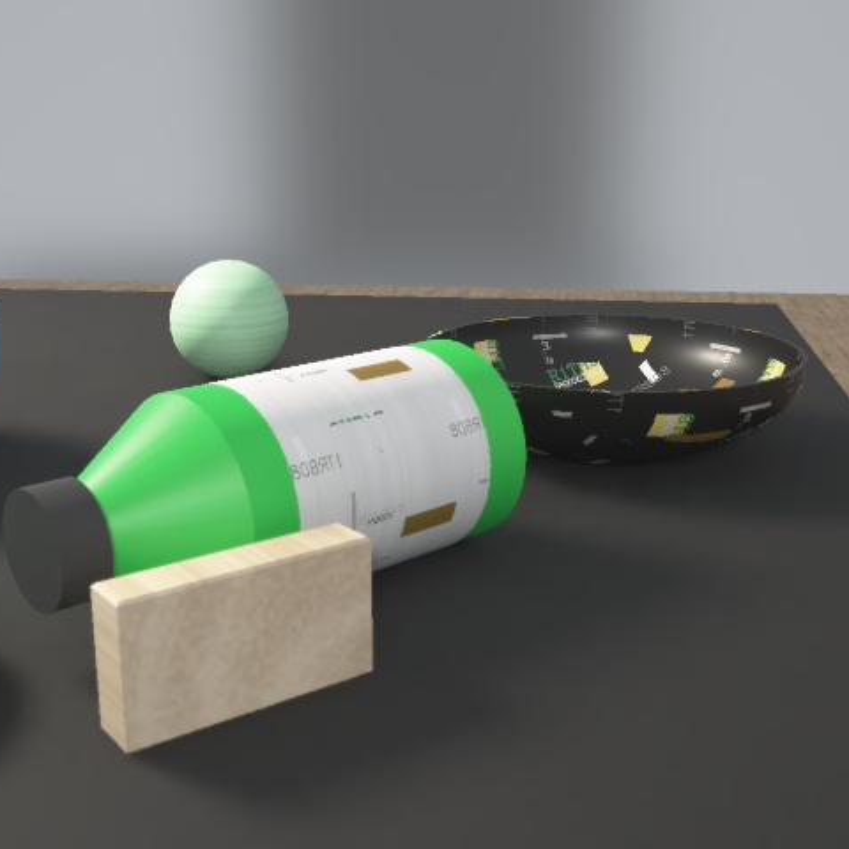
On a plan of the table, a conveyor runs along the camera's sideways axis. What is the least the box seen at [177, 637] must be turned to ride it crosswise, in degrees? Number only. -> 52
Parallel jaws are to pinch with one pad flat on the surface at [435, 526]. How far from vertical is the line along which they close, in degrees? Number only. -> 65
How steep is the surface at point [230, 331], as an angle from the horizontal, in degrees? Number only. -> 89
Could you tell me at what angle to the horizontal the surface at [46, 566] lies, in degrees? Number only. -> 90
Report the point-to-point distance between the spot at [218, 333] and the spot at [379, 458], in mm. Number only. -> 255
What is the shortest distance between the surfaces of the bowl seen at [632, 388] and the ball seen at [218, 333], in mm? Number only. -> 100
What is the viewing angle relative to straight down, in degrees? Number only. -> 75
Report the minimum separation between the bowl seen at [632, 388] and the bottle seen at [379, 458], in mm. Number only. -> 40
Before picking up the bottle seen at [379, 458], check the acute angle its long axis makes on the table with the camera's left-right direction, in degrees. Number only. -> 44
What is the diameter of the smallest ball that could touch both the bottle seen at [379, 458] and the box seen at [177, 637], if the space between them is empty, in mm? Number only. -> 9
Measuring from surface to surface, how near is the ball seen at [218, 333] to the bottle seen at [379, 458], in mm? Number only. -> 177
